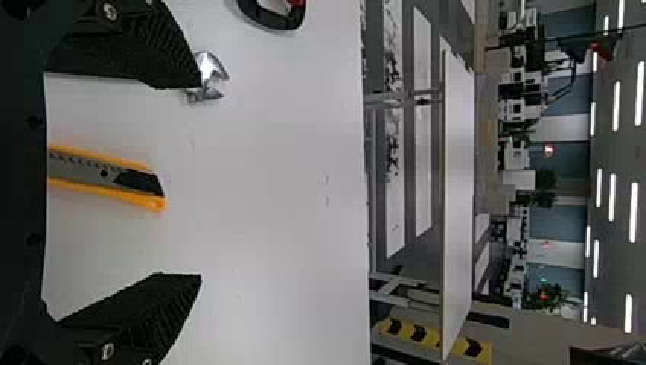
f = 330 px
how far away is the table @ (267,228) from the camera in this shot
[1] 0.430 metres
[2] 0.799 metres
[1] 0.430 metres
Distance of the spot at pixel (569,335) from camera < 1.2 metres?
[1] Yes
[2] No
[2] No
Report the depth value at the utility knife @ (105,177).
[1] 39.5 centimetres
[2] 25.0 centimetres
[2] 25.0 centimetres
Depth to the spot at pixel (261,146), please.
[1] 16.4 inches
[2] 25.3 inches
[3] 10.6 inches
[1] 16.4 inches
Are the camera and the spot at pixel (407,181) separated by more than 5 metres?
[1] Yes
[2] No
[2] No
